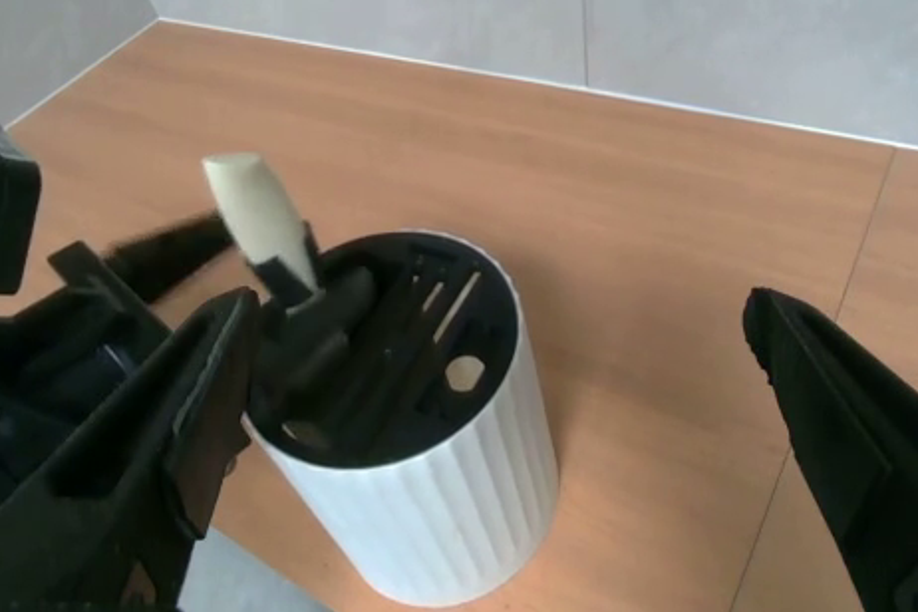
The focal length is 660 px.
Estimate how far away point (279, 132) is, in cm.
84.9
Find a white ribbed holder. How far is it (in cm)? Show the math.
Position in the image: (436, 519)
Opposite edges: (325, 528), (543, 404)
Apparent span = √((543 − 325)² + (528 − 404)²) = 251 px
Actual span ≈ 13.4 cm
Distance from the camera = focal length × actual span / apparent span = 660 × 13.4 / 251 = 35.2 cm
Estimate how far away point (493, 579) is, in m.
0.42
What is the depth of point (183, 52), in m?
1.03
